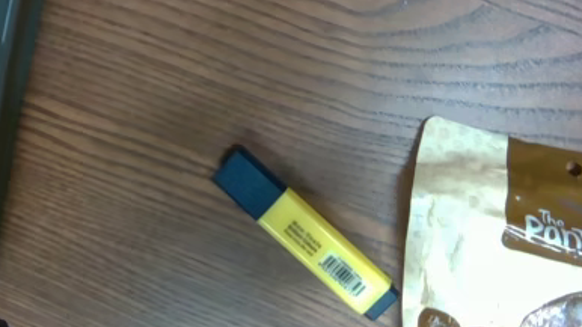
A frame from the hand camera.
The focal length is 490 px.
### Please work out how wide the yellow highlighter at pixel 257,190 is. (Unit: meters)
0.024 m.

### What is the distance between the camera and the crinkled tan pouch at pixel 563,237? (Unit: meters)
0.225 m.

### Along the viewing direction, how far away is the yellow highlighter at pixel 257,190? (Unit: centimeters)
25.2 cm.

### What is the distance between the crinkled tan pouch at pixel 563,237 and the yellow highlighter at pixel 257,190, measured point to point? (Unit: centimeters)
14.6 cm.

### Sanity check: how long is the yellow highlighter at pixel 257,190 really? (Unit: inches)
4.5 in.

